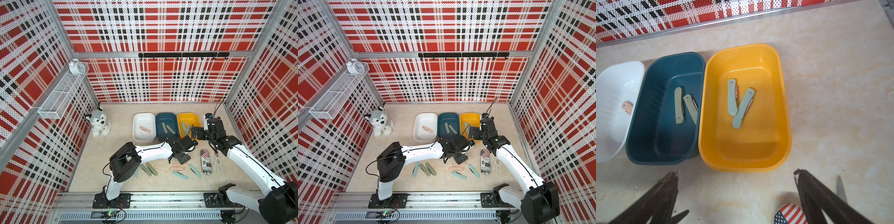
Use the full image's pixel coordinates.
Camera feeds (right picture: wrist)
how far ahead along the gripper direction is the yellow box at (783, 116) Looks like 14.2 cm.
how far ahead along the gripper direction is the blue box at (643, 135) Looks like 18.0 cm.
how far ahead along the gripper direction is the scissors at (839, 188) Looks like 8.1 cm.
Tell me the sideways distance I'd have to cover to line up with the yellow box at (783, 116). Probably 8.7 cm to the right.
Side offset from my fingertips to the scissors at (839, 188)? For the scissors at (839, 188): 18.4 cm to the right.
